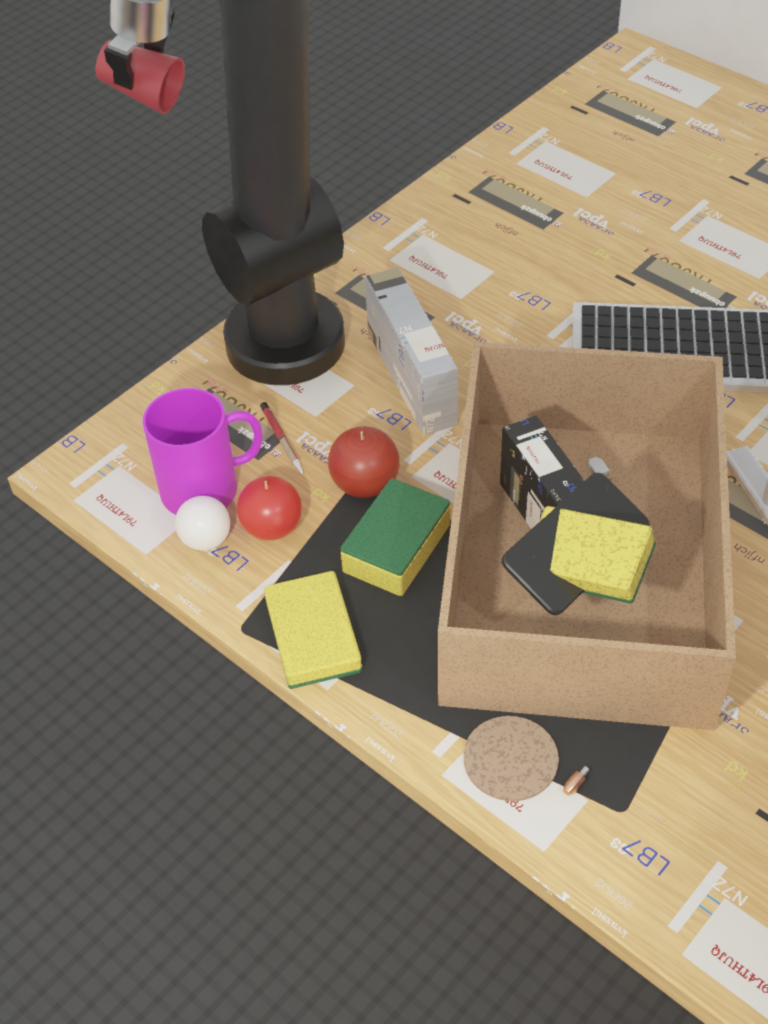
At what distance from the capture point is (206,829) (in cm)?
226.1

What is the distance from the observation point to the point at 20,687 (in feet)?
8.051

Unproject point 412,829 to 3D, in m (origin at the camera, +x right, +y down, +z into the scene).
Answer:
(0.047, 0.519, 2.249)

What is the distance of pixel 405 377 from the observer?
1.544 meters

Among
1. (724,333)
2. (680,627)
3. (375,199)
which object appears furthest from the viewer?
(375,199)

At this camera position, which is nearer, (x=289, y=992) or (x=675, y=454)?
(x=675, y=454)

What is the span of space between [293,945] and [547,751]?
1.009 m

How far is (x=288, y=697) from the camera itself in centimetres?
134.2

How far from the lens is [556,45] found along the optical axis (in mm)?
3744

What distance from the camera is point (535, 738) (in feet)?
4.209

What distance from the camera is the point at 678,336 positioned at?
161.4 centimetres

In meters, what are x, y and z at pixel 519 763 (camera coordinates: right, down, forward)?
(0.125, 0.231, 1.266)

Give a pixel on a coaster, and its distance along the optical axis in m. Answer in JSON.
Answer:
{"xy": [510, 758], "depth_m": 1.270}

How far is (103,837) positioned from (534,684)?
47.96 inches

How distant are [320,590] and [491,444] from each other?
282 mm

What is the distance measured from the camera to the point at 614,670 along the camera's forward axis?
4.044ft

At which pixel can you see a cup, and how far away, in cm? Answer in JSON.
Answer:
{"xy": [148, 77], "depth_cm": 160.1}

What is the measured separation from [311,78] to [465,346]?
227.9 cm

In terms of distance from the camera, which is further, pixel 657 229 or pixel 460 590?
pixel 657 229
